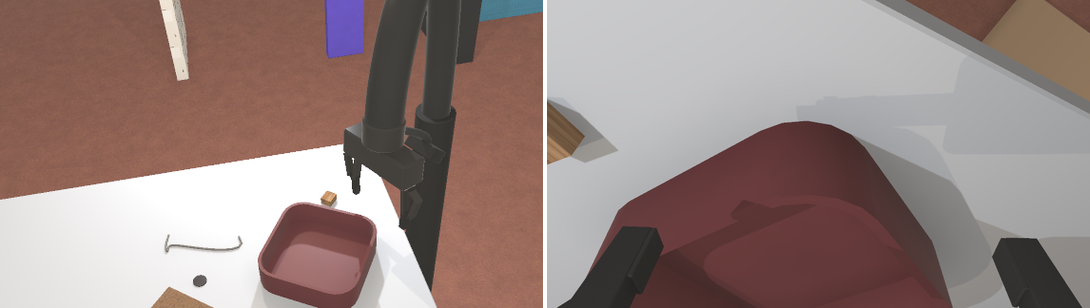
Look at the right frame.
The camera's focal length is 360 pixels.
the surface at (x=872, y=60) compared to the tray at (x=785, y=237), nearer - The surface at (x=872, y=60).
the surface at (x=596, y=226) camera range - 9 inches.
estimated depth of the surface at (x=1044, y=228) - 10 inches.
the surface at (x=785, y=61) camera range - 6 inches.
